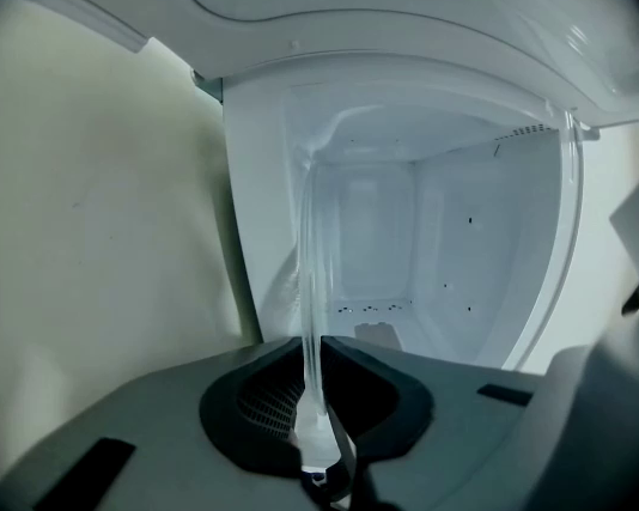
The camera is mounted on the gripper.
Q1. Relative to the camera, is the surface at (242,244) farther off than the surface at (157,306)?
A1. yes

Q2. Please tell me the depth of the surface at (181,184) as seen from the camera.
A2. about 6.8 centimetres

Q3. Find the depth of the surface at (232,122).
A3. about 6.5 centimetres

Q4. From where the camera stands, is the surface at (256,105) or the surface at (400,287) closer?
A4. the surface at (256,105)

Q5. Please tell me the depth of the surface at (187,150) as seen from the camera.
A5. about 6.8 centimetres

